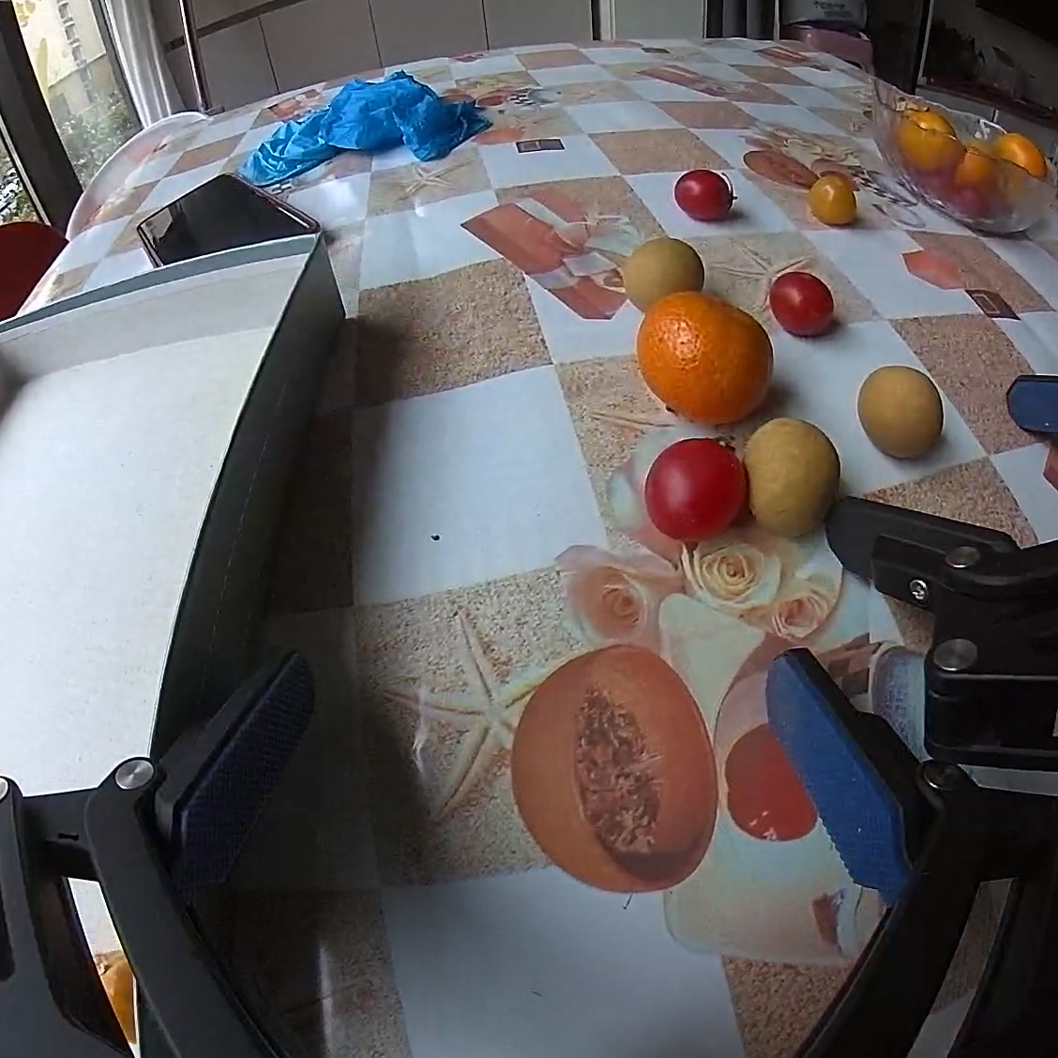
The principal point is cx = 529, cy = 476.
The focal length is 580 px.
Determine the 3D coordinates of the dark phone in the camera frame, defined as x right, y down, z forward, and express them in centimeters. [-17.6, -15.3, 26.0]
